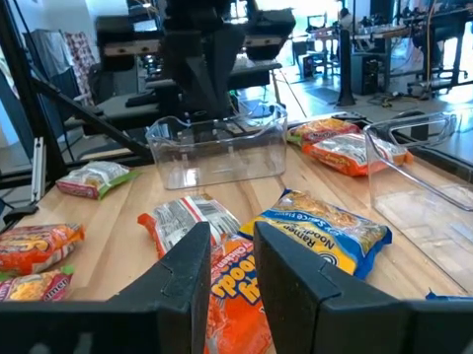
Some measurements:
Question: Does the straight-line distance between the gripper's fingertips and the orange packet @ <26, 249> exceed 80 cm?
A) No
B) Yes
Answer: A

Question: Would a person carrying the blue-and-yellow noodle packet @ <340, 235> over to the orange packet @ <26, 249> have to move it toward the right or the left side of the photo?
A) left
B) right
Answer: A

